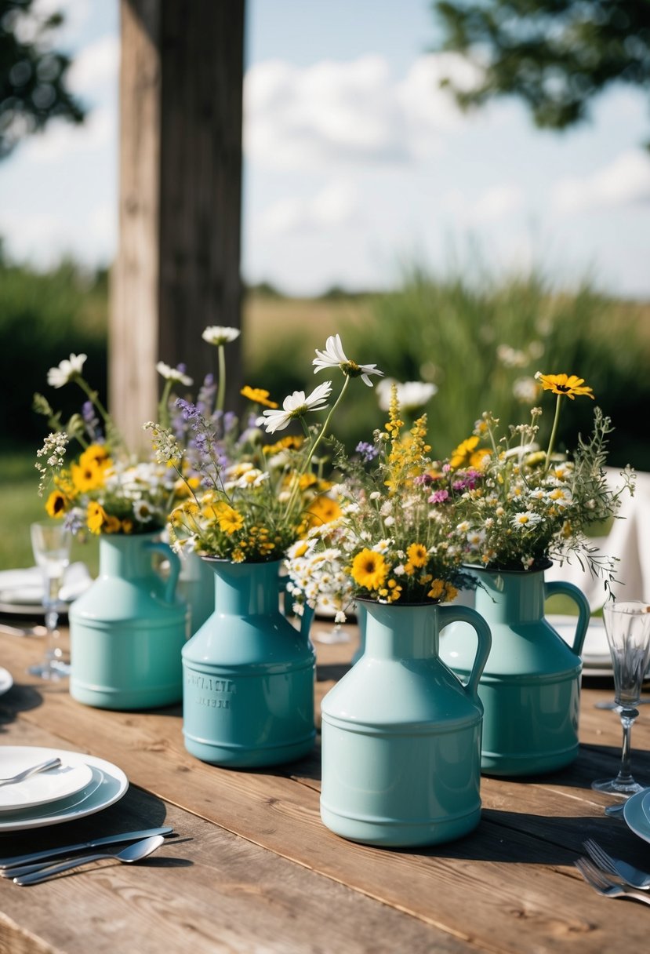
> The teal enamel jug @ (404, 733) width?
The estimated width of the teal enamel jug @ (404, 733) is 0.13 m.
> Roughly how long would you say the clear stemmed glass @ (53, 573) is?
The estimated length of the clear stemmed glass @ (53, 573) is 0.18 m.
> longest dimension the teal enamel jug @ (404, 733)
The span of the teal enamel jug @ (404, 733) along its longest direction is 0.21 m.
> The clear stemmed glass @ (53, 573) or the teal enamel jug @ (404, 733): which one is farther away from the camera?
Of the clear stemmed glass @ (53, 573) and the teal enamel jug @ (404, 733), the camera is farther from the clear stemmed glass.
